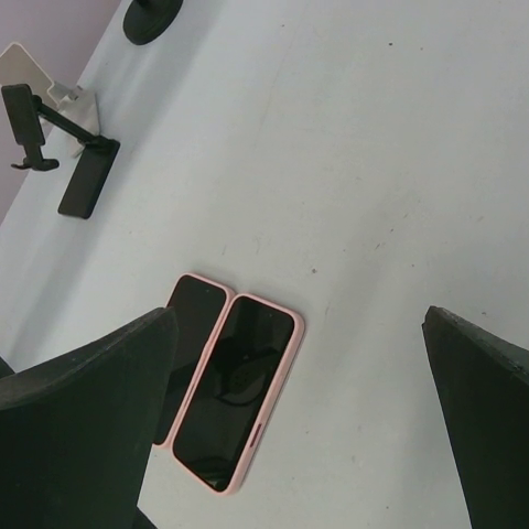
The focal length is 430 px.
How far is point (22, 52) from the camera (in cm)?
55.9
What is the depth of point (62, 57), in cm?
72.7
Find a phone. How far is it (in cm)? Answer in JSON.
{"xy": [247, 363], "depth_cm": 35.4}
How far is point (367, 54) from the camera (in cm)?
40.6
